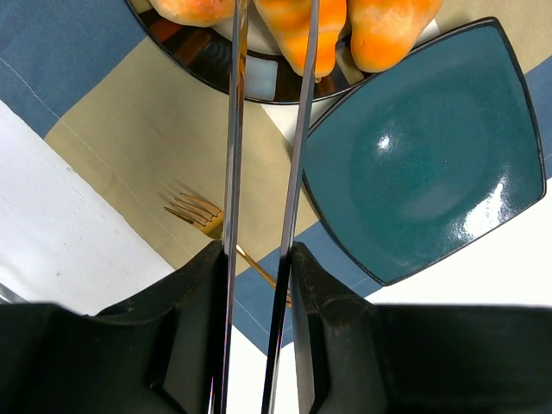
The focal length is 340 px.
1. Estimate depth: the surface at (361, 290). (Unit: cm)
about 35.1 cm
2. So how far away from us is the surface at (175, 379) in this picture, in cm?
about 7.8 cm
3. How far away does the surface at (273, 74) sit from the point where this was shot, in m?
about 0.237 m
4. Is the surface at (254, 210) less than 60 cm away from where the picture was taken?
yes
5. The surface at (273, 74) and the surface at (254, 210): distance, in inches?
about 4.5 in
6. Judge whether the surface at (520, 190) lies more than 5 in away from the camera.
yes
